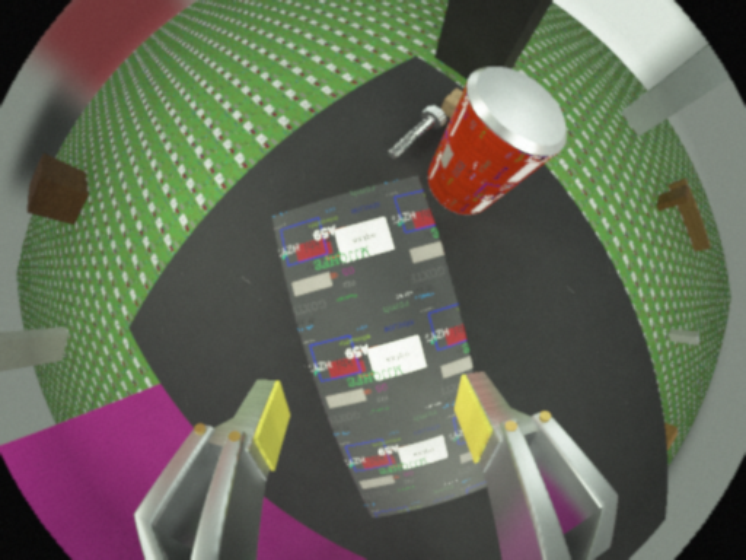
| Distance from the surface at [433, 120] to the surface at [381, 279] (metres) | 0.174 |
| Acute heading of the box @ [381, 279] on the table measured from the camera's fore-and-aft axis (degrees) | 13 |
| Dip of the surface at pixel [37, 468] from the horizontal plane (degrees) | 90 |
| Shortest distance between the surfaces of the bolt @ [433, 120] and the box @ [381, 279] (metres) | 0.048 |
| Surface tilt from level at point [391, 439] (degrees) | 0 |
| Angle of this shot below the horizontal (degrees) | 87 |
